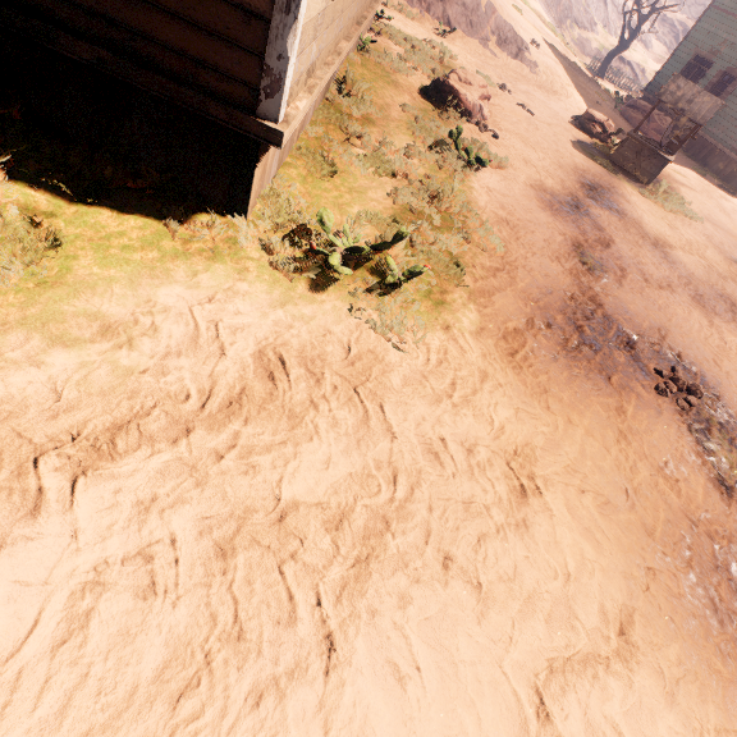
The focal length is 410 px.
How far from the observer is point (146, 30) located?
290 centimetres

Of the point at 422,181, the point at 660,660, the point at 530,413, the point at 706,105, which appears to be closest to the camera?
the point at 660,660

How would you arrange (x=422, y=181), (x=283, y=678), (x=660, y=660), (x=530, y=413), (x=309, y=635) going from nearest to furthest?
1. (x=283, y=678)
2. (x=309, y=635)
3. (x=660, y=660)
4. (x=530, y=413)
5. (x=422, y=181)

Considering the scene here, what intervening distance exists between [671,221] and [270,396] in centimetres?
1211

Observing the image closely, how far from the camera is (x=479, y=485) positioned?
10.2ft

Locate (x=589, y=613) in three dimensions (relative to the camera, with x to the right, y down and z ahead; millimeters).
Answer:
(1505, 1670, 2788)

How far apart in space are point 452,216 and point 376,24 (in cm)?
997

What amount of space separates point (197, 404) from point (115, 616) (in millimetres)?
1205

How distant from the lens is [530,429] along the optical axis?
370cm

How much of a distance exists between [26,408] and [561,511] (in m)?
3.68

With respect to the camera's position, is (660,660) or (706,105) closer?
(660,660)

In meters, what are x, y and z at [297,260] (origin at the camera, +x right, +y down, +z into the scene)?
(-0.67, -1.02, 3.88)

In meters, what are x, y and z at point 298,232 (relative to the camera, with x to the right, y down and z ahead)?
(-0.71, -1.38, 4.15)

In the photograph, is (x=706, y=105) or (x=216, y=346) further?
(x=706, y=105)

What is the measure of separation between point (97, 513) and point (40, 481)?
331 millimetres

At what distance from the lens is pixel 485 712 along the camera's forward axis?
7.17 ft

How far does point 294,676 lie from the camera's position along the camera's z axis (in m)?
1.99

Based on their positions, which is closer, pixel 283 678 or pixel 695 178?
pixel 283 678

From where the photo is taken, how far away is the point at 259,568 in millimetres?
2217

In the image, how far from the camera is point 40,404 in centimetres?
233

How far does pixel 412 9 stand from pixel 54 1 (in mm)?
16872

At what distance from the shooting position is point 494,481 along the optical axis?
318cm

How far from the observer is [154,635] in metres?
1.90
